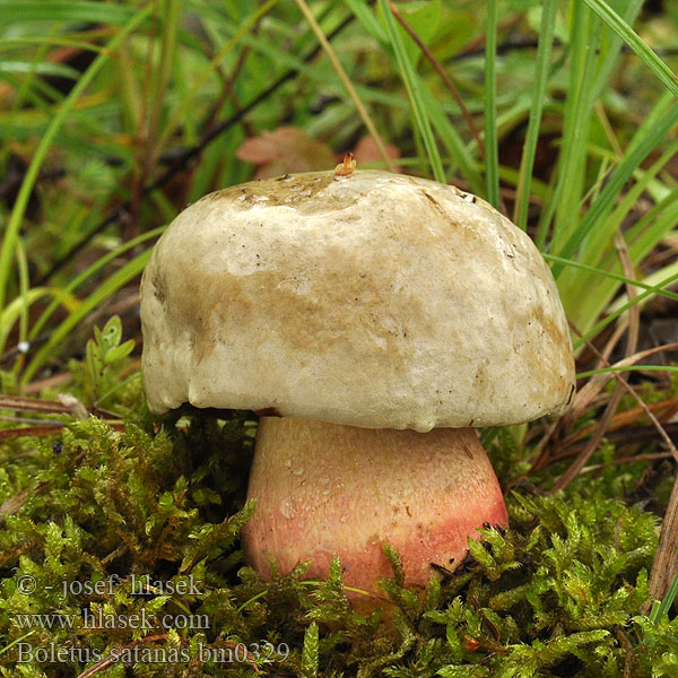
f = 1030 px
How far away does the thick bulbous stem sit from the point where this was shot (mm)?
309 mm
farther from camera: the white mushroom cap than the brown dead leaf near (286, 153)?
Nope
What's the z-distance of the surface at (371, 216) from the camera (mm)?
291 mm
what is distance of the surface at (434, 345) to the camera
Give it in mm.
281 mm
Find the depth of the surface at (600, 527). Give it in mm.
348 mm
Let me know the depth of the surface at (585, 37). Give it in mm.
367 mm
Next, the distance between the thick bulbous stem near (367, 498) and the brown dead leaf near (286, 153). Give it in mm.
229 mm
